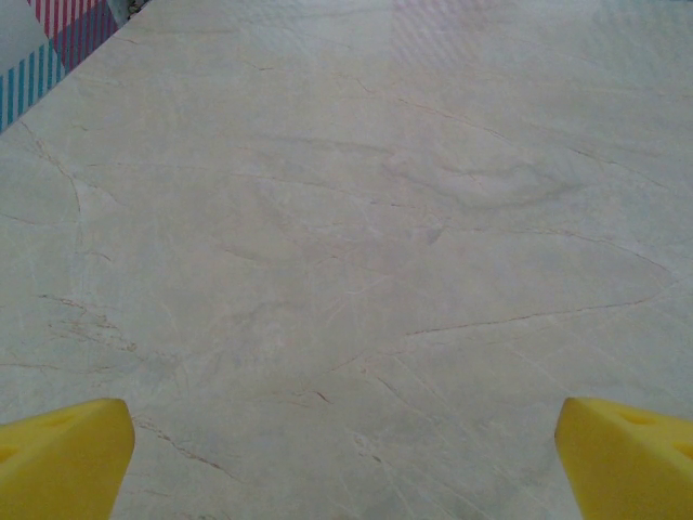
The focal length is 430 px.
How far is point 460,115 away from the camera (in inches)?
9.88

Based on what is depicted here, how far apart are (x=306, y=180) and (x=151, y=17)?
23.9cm

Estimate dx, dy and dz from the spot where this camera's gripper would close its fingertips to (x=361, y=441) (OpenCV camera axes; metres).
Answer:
(0.006, 0.025, 0.048)

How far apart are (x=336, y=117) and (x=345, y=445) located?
0.604 ft

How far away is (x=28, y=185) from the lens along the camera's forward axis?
22.0 cm

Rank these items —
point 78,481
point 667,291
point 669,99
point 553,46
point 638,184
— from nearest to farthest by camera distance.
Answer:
point 78,481 → point 667,291 → point 638,184 → point 669,99 → point 553,46

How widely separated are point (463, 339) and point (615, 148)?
154mm

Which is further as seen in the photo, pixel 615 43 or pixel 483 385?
pixel 615 43

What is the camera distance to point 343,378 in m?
0.15

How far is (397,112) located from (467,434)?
18.6 centimetres

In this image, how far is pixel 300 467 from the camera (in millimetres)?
136

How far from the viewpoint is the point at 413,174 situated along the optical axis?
0.721 feet

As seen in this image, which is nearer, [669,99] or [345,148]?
[345,148]

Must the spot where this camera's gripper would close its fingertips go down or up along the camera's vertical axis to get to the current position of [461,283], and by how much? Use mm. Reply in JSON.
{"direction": "up", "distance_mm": 26}

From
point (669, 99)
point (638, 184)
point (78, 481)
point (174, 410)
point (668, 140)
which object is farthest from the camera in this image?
point (669, 99)

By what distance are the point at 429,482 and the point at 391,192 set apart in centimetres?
13.1

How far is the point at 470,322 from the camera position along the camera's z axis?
0.17 meters

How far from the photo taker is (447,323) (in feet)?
0.55

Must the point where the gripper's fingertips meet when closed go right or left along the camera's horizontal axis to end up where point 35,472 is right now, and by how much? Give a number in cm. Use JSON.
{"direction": "left", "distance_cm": 4.8}

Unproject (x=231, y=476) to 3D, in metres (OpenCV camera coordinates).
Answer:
(-0.035, 0.069, 0.135)

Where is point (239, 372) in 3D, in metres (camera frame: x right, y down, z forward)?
(-0.037, 0.041, 0.156)

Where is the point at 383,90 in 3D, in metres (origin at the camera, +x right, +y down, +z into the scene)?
(0.028, -0.108, 0.268)

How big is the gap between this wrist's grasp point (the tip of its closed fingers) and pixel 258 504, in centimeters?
6.0

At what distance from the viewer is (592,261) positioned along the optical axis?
0.18 metres

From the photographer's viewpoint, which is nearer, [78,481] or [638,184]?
[78,481]

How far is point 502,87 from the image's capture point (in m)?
0.27

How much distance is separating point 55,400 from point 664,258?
25.1 cm
